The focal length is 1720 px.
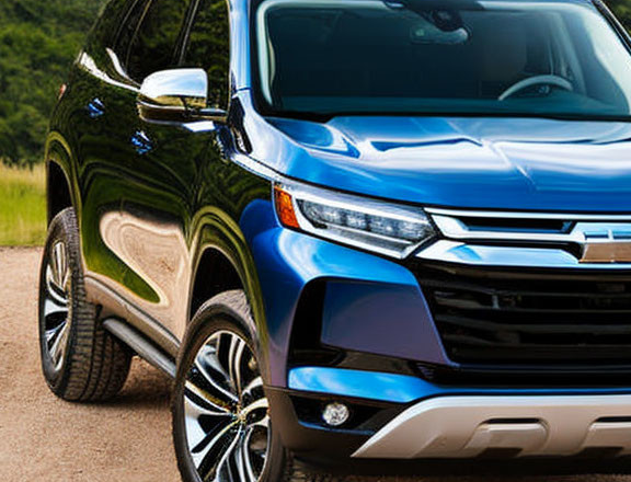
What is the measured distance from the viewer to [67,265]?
7734mm

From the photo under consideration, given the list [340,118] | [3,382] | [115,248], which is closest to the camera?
[340,118]

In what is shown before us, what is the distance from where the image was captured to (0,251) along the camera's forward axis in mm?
13545

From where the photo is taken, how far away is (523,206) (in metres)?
5.05

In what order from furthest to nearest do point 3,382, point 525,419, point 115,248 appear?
point 3,382, point 115,248, point 525,419

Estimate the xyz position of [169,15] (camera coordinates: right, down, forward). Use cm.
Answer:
(-59, -91, 704)

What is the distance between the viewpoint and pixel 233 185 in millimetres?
5607

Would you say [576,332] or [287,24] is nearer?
[576,332]

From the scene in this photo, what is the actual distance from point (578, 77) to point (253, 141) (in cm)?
154

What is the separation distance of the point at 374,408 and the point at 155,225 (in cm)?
173

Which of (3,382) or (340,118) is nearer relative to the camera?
(340,118)

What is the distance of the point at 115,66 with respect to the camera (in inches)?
292

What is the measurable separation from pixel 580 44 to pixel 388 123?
1.27 metres

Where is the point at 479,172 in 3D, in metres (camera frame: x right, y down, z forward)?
(0.50, -0.21, 5.21)

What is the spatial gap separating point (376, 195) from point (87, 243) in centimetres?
259

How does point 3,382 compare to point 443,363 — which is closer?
point 443,363

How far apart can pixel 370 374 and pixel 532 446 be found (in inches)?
20.5

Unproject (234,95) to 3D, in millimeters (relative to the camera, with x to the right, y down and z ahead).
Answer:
(-277, -501, 6002)

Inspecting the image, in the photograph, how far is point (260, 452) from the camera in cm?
555

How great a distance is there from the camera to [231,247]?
18.1 feet

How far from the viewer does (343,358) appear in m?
5.07

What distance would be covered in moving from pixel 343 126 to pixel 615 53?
1.50 m

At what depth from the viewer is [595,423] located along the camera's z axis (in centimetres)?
499
